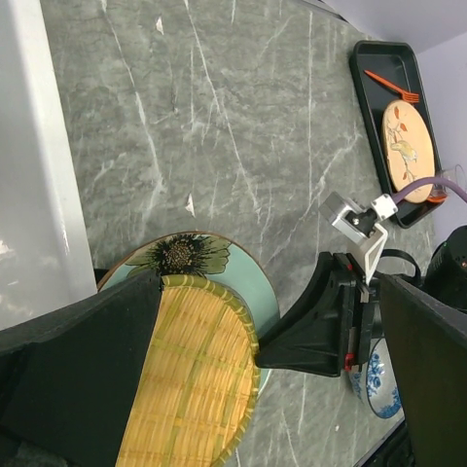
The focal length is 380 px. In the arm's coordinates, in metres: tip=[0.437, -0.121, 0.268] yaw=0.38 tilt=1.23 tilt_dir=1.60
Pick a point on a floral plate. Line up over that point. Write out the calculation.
Floral plate: pixel (190, 253)
Where the gripper would land: (75, 296)
Gap right in the image ≈ 0.076 m
Gap up in the image ≈ 0.041 m
Image right, in the arm's axes = (cos(yaw), sin(yaw)) = (cos(0.38), sin(0.38)) = (0.929, 0.371)
Image up, in the arm's axes = (-sin(yaw), cos(yaw)) = (-0.371, 0.929)
Move = gap right × image right + gap up × image up = 0.076 × (0.929, 0.371) + 0.041 × (-0.371, 0.929) = (0.055, 0.066) m
Target = tip + move = (0.437, -0.121) + (0.055, 0.066) = (0.492, -0.055) m
Distance to move = √(0.055² + 0.066²) = 0.086 m
Lined up before the move (within 0.02 m)? 0.086 ≥ 0.02, so no
